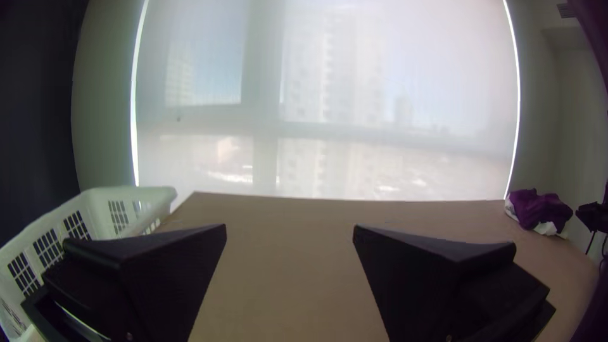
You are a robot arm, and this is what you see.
Would you say the surface at column 311, row 126 lies more than 40 inches from where the camera is? Write 1 for yes and 0 for no.
0
between the surface at column 204, row 216 and the surface at column 189, row 18 which is further from camera
The surface at column 189, row 18.
Which of the surface at column 340, row 327 and the surface at column 430, row 98 is the camera farther from?
The surface at column 430, row 98.
Roughly how much farther back than the surface at column 228, row 253 is the surface at column 346, row 134? I need it in inches.
16.6 inches.
